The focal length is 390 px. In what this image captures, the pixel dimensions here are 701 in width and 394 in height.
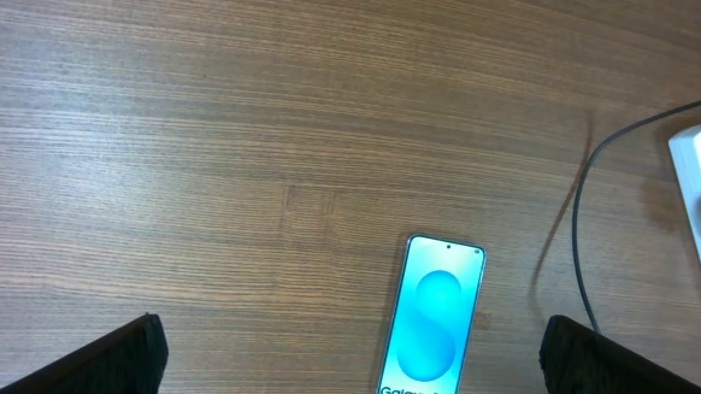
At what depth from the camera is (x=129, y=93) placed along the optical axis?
0.969ft

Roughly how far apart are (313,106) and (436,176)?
11.9cm

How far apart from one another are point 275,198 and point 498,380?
254mm

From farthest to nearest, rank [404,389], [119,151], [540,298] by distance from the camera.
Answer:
[540,298], [404,389], [119,151]

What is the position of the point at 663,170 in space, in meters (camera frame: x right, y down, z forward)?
(0.305, -0.026, 0.370)

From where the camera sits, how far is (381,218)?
1.071 feet

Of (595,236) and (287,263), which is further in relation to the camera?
(595,236)

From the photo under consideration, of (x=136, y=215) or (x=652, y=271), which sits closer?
(x=136, y=215)

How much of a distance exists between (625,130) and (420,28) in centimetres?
22.0

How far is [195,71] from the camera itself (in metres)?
0.30

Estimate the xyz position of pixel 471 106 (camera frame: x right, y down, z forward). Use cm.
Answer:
(10.6, -7.9, 33.8)

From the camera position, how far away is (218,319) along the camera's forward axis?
307 millimetres

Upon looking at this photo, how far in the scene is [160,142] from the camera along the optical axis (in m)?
0.30

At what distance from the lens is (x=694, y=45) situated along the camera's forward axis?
0.37 metres

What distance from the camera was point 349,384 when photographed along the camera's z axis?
0.32 m

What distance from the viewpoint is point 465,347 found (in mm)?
332

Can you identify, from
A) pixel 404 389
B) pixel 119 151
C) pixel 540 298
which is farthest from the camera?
pixel 540 298

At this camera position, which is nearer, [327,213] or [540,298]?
[327,213]

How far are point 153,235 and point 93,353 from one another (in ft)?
0.82

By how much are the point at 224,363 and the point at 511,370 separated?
0.815 ft

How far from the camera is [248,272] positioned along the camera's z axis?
1.017 feet

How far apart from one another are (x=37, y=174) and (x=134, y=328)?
0.903 feet

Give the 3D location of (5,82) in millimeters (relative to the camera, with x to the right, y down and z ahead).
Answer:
(-248, -82, 283)
